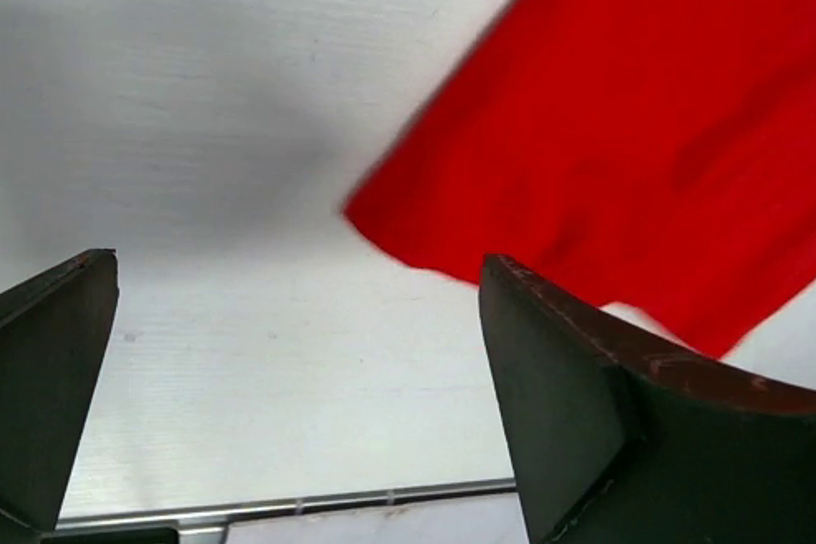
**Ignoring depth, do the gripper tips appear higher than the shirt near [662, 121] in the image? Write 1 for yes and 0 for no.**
0

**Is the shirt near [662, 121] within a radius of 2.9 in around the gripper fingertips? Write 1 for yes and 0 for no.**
0

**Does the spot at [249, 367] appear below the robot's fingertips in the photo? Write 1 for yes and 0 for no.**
1

